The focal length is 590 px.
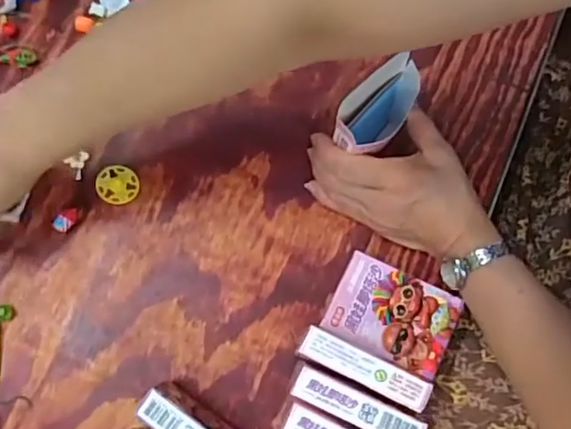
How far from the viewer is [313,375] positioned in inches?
15.62

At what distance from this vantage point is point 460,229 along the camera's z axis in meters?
0.43

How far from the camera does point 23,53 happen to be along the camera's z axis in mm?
511

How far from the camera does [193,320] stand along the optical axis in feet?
1.54

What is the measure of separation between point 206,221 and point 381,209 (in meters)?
0.14

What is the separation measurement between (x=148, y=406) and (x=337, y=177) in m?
0.21

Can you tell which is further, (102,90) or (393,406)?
(393,406)

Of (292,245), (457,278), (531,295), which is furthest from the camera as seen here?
(292,245)

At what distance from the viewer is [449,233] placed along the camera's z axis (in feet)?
1.43

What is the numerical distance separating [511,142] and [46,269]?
1.302 feet

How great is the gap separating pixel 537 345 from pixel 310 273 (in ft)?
0.58

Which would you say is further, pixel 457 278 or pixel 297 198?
pixel 297 198

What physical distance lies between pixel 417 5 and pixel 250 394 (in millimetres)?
311

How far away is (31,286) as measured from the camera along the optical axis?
474 mm

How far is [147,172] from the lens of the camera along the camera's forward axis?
501mm

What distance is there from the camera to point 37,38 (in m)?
0.53

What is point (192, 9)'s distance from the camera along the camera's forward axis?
0.31 metres

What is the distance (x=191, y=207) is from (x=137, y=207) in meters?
0.04

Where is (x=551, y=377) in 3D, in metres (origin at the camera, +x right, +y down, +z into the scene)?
(0.166, 0.101, 0.366)

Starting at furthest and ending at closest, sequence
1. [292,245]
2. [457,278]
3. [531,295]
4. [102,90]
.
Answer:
[292,245] > [457,278] > [531,295] > [102,90]

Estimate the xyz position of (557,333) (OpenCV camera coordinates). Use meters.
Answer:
(0.174, 0.076, 0.376)

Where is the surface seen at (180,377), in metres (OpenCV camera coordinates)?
(-0.081, 0.126, 0.460)
